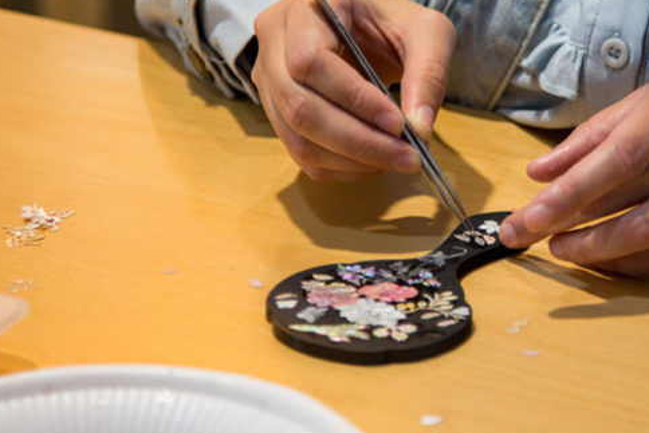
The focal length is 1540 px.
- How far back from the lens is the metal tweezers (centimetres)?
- 64.6 cm
